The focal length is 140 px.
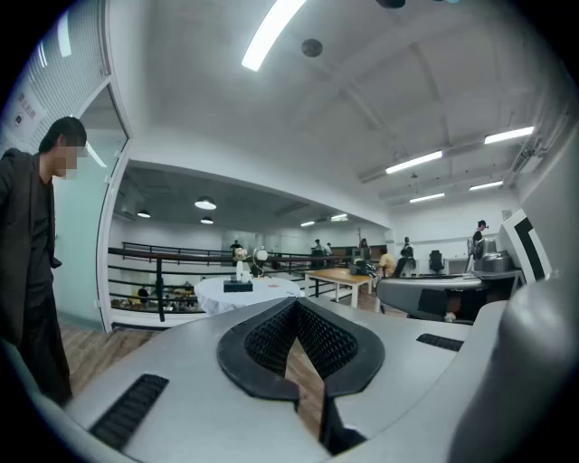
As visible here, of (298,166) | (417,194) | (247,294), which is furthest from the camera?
(417,194)

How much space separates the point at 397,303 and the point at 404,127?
3754 mm

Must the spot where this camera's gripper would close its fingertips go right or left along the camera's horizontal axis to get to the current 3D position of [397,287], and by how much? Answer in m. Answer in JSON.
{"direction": "right", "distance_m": 0.087}

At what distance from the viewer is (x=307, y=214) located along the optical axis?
22.651 ft

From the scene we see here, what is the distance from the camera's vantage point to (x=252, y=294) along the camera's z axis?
3.326ft

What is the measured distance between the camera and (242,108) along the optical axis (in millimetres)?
1911

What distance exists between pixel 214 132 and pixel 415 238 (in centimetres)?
693.0

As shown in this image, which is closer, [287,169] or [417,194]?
[287,169]

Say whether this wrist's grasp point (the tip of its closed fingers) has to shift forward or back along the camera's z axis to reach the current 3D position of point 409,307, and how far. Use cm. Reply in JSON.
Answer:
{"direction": "back", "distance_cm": 1.9}

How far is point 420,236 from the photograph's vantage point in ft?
13.969

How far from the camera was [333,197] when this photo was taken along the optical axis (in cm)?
314.0

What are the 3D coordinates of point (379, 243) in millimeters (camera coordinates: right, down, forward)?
(3745, 566, 5428)

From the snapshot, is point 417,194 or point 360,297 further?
point 417,194

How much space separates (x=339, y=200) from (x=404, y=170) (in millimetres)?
2444

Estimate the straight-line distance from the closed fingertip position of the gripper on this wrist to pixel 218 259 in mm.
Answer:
1907

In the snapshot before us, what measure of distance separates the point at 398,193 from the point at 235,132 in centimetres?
550.2

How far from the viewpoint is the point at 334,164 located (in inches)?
133.01

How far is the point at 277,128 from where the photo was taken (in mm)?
2453

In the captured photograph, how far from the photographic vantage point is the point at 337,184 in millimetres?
3341

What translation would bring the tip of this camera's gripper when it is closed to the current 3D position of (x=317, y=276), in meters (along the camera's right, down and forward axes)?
(0.363, 0.642, 1.911)

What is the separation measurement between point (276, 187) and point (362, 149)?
2.594 meters

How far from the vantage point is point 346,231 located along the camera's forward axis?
641.7 centimetres

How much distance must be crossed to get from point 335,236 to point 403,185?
3753 millimetres

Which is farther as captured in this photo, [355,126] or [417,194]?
[417,194]

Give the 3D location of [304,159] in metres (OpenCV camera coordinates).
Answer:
(0.232, -1.544, 2.771)

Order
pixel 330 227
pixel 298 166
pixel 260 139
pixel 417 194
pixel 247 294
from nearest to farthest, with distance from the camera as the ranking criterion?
pixel 247 294 < pixel 260 139 < pixel 298 166 < pixel 417 194 < pixel 330 227

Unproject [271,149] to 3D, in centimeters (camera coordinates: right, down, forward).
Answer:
(-40.5, -151.0, 231.8)
